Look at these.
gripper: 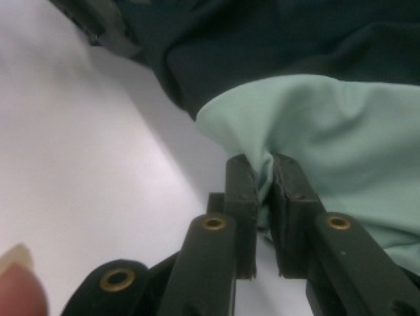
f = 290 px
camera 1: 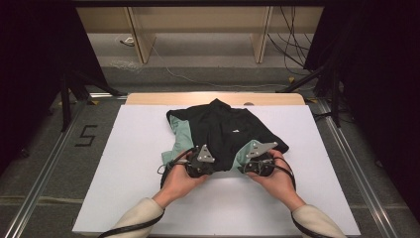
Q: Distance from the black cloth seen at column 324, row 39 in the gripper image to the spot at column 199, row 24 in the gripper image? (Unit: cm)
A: 7.1 cm
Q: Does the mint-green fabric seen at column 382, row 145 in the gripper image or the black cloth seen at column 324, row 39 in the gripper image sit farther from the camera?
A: The black cloth
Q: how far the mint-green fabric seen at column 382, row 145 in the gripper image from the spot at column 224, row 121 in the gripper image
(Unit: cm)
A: 5.7 cm
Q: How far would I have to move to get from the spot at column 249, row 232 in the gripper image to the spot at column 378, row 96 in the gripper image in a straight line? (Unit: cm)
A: 6.5 cm
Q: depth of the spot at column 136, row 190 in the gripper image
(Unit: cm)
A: 14.8 cm
